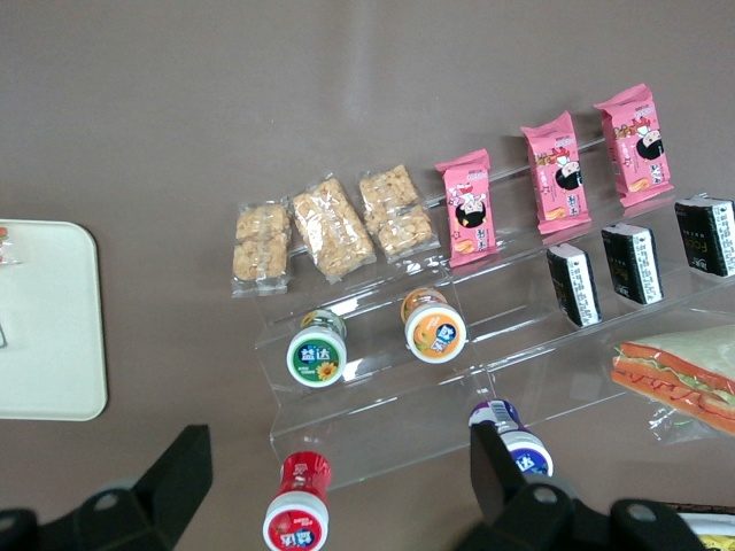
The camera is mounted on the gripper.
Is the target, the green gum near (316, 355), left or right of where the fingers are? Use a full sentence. Relative to my fingers, the green gum near (316, 355) is on my left.
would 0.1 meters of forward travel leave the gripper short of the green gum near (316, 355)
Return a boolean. True
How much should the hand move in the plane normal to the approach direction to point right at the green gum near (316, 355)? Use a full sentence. The sideways and vertical offset from the gripper's axis to the green gum near (316, 355) is 0.043 meters left and 0.052 meters down.
